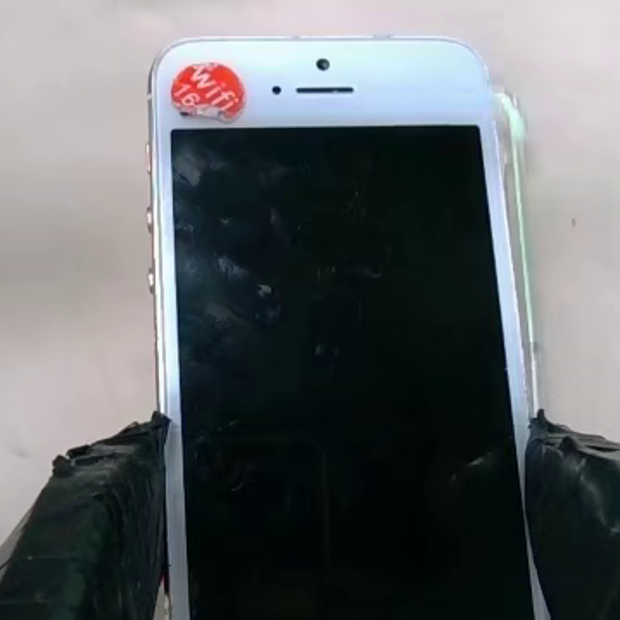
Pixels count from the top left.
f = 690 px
Along the camera's viewing axis, the red round sticker at (206,90) is eleven centimetres out.
